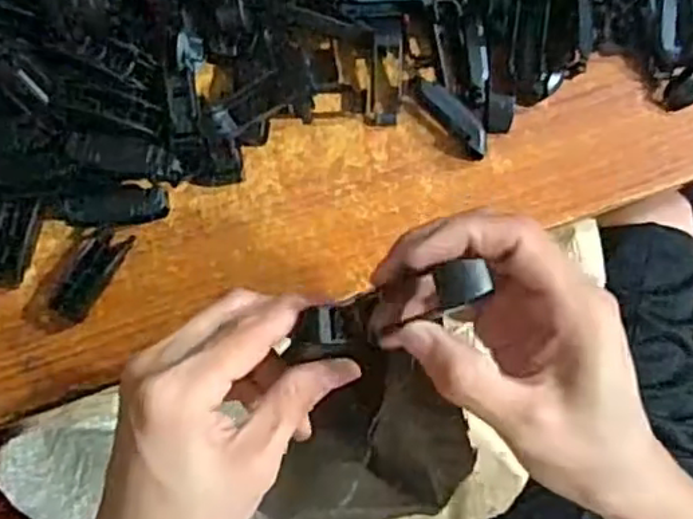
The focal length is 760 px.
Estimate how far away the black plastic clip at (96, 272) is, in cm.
37.4
